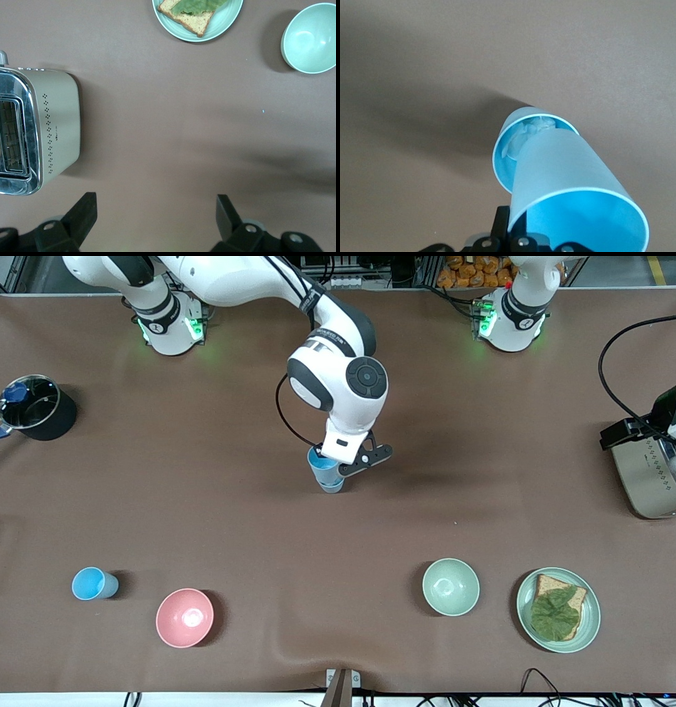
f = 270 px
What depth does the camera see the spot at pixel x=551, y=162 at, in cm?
Approximately 15cm.
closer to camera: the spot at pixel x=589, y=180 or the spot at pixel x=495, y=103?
The spot at pixel x=589, y=180.
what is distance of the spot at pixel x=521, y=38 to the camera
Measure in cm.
Approximately 27cm.
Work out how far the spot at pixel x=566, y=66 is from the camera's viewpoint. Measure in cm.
Approximately 28cm.
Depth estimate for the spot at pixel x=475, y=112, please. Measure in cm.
Approximately 29cm.
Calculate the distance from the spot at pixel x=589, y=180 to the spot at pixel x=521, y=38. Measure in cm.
Approximately 19cm.
